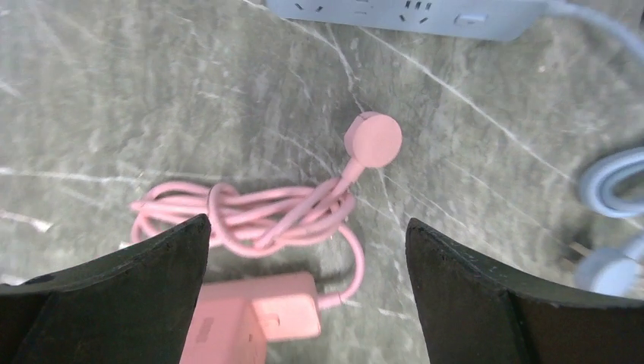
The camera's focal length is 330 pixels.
Looking at the spot at pixel (453, 328) and the spot at pixel (572, 171), what sits nearer the lens is the spot at pixel (453, 328).
In camera coordinates, the spot at pixel (112, 287) has a depth of 3.1 in.
The distance between the lens and the spot at pixel (516, 76) is 9.3 in.
Relative to the camera, the spot at pixel (21, 214) sits at a depth of 11.0 in.
In terms of distance to the camera, between the spot at pixel (60, 132) and the spot at pixel (299, 240) the larger belongs to the spot at pixel (60, 132).
